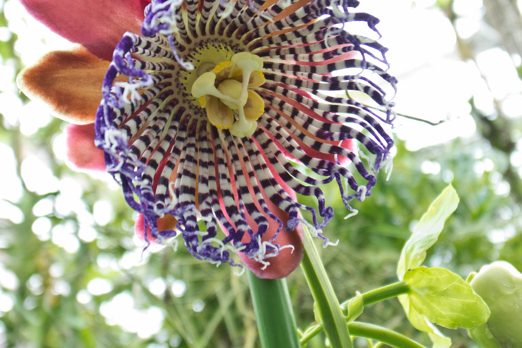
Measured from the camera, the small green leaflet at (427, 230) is 247 millimetres away.
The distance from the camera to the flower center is 251 millimetres.
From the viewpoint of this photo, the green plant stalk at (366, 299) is 247 millimetres away.
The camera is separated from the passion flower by 252 millimetres.
